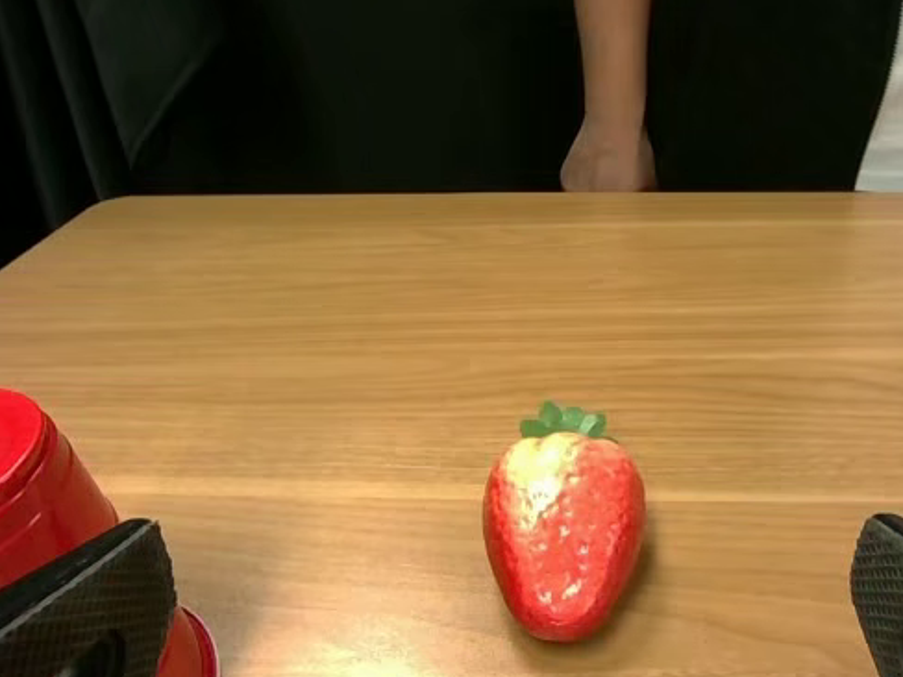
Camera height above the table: 9.0in.
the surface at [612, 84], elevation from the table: 3.0in.
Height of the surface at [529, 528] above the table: 1.5in.
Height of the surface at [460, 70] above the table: 3.4in.
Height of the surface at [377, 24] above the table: 5.0in.
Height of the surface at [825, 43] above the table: 4.5in.
